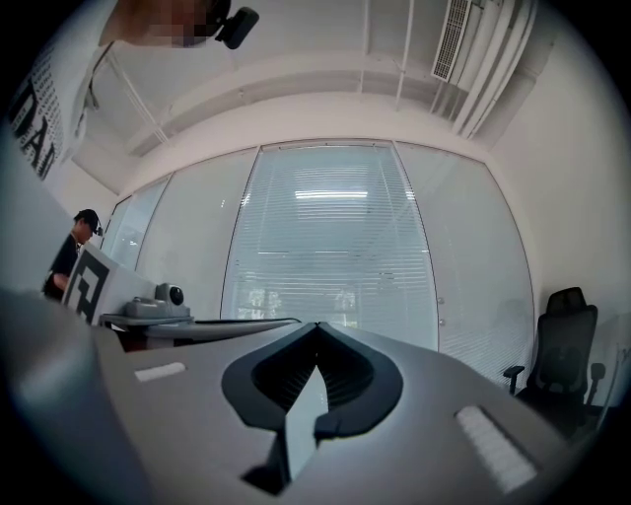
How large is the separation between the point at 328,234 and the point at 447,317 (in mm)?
738

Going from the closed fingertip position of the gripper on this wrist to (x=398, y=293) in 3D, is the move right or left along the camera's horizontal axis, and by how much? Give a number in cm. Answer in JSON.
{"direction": "right", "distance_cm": 39.2}

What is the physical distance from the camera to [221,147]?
3.581ft

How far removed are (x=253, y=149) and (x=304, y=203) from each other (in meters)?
0.725

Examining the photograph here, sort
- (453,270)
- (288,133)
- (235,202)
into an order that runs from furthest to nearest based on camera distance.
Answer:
(288,133) → (235,202) → (453,270)

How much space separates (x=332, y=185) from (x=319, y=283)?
0.568 m

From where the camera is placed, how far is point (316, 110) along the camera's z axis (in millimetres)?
963

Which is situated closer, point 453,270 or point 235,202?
point 453,270

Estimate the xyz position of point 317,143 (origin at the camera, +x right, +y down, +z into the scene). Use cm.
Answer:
(0.8, -80.0, 98.7)

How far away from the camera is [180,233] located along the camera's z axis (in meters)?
0.819

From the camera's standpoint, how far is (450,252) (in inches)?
26.38

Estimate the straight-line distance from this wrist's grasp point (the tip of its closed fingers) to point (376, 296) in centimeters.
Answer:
62.1

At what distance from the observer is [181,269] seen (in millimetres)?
733

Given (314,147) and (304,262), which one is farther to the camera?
(314,147)

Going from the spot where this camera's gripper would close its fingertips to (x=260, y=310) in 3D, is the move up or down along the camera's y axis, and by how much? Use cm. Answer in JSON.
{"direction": "down", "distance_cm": 23.0}

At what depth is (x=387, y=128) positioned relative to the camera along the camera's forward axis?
1.003m

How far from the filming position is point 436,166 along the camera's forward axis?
0.861m

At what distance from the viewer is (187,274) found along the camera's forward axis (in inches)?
28.31

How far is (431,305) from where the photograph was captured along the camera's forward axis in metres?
0.596

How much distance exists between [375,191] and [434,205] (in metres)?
0.387

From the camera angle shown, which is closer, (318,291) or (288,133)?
(318,291)

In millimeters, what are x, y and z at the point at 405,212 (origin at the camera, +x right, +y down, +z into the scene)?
(505, -210, 762)

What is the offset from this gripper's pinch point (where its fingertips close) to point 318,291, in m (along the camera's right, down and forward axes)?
(0.016, 0.137, 0.553)

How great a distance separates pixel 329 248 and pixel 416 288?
473 mm

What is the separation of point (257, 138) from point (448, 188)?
1.547 m

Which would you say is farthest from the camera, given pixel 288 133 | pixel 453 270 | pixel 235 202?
pixel 288 133

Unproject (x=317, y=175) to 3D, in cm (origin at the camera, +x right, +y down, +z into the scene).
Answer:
(0.6, -46.8, 87.9)
